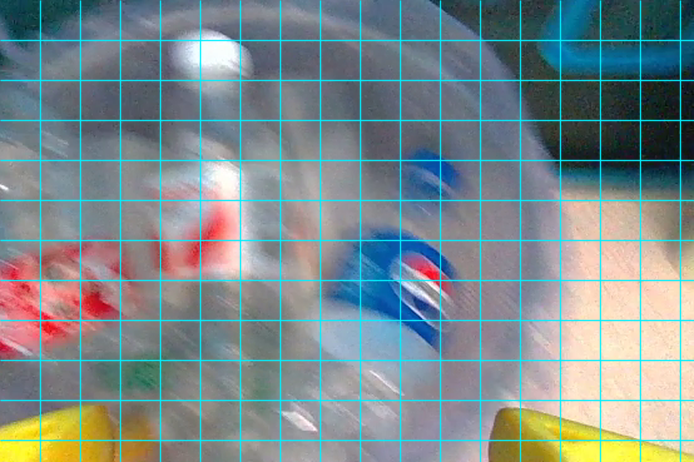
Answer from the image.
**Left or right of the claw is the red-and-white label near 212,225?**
Left

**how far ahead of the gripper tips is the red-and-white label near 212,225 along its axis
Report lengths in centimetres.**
13.2 centimetres

